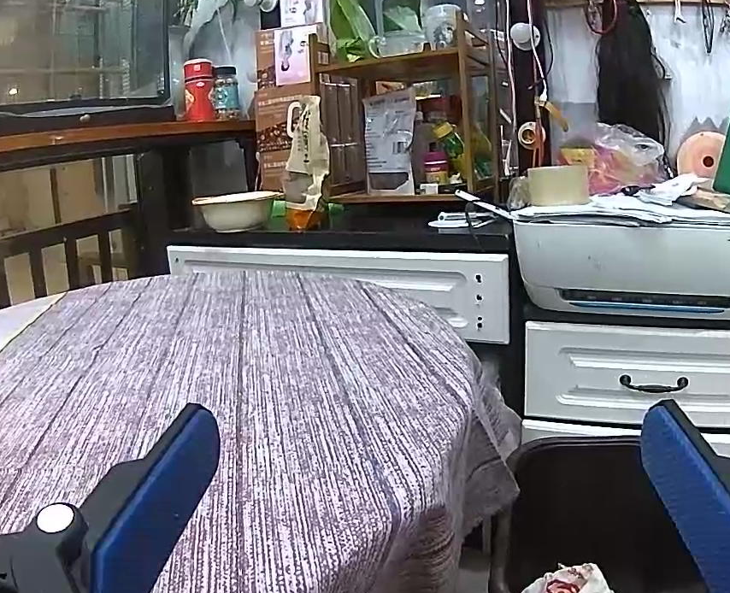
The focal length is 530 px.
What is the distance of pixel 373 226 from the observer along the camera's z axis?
3.156ft

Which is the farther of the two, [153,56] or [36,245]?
[36,245]

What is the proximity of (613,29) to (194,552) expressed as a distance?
111.8cm

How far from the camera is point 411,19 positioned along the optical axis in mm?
1147

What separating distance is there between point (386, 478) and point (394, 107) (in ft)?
3.042

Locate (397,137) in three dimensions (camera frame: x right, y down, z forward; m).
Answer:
(0.065, -0.333, 1.067)

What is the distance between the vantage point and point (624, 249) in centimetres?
67.3

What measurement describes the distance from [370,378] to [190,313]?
0.328m

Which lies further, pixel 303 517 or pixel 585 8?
pixel 585 8

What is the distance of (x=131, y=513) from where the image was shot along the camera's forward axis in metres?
0.078

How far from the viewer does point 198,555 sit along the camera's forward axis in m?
0.236

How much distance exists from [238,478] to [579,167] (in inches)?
27.97

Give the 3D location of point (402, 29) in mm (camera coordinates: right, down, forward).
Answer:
(78, -654, 1176)

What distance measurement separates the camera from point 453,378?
0.418 metres

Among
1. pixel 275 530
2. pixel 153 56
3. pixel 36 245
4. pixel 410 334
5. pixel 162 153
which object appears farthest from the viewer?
pixel 162 153

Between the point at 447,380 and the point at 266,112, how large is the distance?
105.7cm

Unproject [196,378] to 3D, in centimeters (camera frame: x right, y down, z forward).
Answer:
(-15.4, 7.5, 45.9)

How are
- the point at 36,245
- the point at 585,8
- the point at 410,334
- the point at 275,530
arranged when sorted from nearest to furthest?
1. the point at 275,530
2. the point at 410,334
3. the point at 585,8
4. the point at 36,245

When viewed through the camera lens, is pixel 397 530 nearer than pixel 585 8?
Yes

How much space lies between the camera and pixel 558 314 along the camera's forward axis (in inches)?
31.24

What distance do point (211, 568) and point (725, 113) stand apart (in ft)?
3.921

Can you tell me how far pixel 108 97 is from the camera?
3.730 feet

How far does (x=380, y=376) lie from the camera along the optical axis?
434 mm
